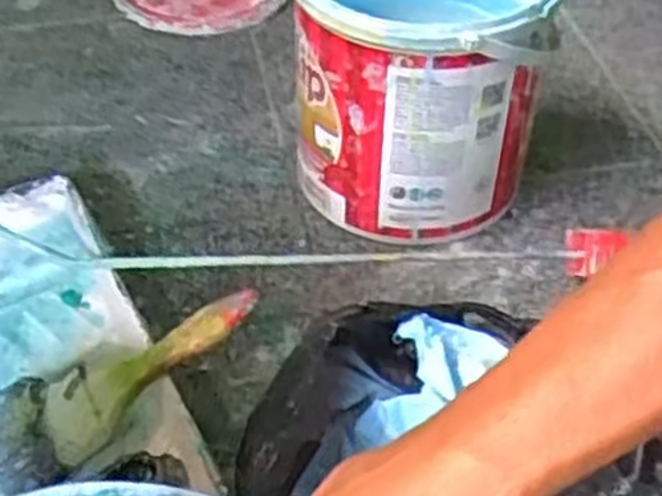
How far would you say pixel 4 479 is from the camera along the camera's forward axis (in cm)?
52.7

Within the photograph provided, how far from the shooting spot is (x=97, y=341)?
23.85 inches

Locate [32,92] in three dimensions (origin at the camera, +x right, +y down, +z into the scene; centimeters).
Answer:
(-27.2, -14.2, 86.6)

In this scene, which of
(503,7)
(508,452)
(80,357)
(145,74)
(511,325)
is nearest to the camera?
(508,452)

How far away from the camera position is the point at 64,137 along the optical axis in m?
0.82

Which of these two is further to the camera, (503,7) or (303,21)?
(503,7)

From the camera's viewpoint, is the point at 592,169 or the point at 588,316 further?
the point at 592,169

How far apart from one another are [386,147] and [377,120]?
0.88 inches

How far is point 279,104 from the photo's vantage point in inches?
33.12

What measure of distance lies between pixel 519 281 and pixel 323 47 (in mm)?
220

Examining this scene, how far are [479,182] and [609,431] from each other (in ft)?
1.44

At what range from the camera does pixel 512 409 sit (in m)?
0.27

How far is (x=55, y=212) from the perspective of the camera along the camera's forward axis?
671mm

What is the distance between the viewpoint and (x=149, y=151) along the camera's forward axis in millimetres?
800

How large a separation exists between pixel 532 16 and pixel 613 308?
0.37 m

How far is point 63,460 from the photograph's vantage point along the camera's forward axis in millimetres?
526

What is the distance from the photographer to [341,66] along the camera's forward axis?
25.01 inches

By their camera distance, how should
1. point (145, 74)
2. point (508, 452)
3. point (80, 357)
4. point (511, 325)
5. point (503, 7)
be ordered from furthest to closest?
point (145, 74), point (503, 7), point (80, 357), point (511, 325), point (508, 452)

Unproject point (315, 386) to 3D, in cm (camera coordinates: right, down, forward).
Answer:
(-0.8, 6.8, 47.6)

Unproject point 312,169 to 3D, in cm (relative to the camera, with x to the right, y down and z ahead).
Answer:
(-1.4, -6.0, 72.7)

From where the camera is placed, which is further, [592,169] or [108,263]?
[592,169]

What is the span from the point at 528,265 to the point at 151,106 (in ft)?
1.19

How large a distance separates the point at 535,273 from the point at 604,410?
446 mm
